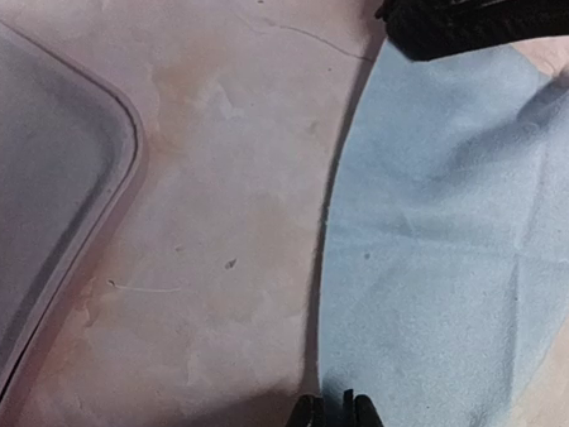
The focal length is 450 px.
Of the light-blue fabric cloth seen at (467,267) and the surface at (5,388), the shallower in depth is the surface at (5,388).
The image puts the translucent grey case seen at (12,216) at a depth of 9.2 cm.
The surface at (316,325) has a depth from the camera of 10.3 cm.
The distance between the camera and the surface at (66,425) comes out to 8.9 cm.
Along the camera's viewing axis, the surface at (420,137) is 11.4 cm out.
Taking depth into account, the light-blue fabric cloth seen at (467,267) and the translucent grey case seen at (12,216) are 11.4 cm apart.
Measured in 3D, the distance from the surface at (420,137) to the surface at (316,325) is 5.6 cm.
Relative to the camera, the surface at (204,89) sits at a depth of 10.7 cm.
